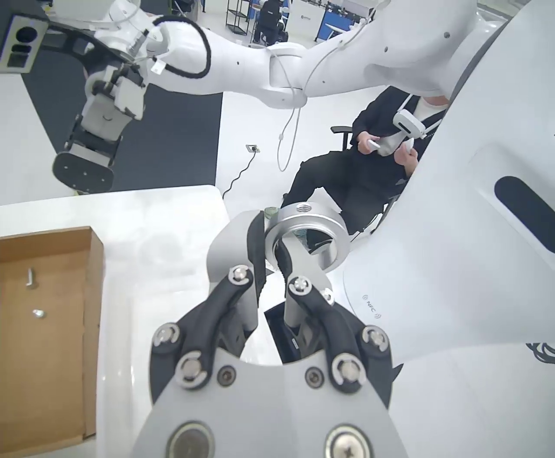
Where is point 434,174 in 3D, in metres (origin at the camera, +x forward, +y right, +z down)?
(0.212, 0.173, -0.061)

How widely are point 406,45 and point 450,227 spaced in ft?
0.762

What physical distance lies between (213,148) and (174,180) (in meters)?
0.315

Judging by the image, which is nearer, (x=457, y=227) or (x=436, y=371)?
(x=457, y=227)

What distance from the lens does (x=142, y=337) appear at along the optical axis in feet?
1.132

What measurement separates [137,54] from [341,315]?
1.155ft

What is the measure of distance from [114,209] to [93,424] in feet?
1.329

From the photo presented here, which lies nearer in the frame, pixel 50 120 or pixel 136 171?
pixel 50 120

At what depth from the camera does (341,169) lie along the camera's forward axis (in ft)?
3.837

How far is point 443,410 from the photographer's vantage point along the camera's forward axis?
38.70 inches

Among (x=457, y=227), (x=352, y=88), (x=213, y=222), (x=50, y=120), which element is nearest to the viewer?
(x=457, y=227)

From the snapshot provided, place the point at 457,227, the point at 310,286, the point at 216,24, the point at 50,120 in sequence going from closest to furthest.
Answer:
the point at 310,286, the point at 457,227, the point at 50,120, the point at 216,24

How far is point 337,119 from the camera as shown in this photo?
307.4 centimetres

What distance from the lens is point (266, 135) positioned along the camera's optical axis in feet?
7.437

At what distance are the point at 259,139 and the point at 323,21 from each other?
200.30 inches

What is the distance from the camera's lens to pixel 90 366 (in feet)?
0.900

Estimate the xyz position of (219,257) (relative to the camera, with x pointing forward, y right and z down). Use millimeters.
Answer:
(94, -23, 12)

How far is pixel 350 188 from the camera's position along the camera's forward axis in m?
1.162

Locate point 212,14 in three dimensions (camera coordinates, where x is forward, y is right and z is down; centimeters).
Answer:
(409.6, -125.0, -462.9)

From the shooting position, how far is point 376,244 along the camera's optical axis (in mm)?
326

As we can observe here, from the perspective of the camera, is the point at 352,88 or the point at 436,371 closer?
the point at 352,88

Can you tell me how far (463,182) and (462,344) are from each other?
0.683ft

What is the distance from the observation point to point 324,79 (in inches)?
14.25
